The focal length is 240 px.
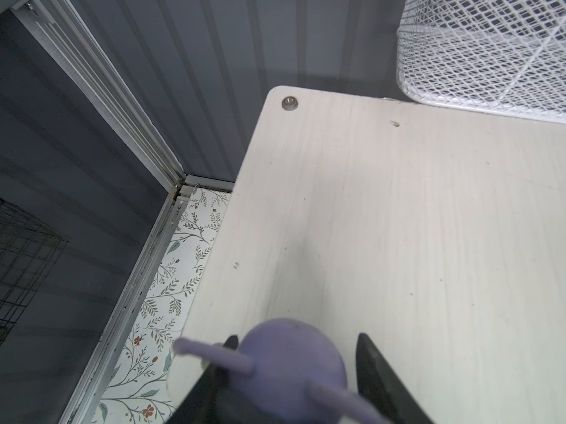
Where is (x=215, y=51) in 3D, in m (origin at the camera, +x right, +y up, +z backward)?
(-0.090, 0.202, -0.327)

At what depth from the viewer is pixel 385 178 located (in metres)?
0.147

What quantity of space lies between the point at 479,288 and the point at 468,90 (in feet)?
0.414

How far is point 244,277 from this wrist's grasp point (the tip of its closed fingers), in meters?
0.046

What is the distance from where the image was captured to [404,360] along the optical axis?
4.18 inches

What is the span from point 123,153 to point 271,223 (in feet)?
1.543

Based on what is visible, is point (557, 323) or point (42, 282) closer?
point (557, 323)

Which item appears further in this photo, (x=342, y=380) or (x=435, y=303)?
(x=435, y=303)

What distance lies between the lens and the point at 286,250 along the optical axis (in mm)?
133

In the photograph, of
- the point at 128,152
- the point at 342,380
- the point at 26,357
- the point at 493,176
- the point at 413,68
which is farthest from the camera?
the point at 128,152

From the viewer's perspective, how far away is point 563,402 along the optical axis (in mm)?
95

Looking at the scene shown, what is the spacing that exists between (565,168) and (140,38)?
468 mm

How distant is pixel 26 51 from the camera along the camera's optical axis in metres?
0.318

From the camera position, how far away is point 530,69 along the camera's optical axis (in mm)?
137

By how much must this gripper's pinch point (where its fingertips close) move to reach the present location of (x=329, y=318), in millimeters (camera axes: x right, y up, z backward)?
(18, 2, -22)

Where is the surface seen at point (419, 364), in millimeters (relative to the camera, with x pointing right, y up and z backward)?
(62, -65, -105)

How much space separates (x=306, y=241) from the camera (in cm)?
13.4

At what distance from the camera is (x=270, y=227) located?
0.139m

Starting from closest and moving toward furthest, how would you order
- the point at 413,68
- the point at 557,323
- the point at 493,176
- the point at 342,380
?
the point at 342,380
the point at 557,323
the point at 493,176
the point at 413,68

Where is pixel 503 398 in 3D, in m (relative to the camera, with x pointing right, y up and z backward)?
(0.096, -0.075, -0.097)

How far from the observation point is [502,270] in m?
0.119

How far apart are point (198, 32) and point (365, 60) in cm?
21.3

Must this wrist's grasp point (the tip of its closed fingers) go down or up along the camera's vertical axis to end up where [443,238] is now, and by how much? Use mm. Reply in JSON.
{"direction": "up", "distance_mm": 37}

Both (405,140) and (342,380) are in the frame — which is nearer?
(342,380)

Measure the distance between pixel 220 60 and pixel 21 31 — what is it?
23.3cm

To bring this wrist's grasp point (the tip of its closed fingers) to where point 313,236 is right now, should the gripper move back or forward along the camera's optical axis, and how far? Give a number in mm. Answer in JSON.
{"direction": "forward", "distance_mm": 41}

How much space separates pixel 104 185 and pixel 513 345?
1.858ft
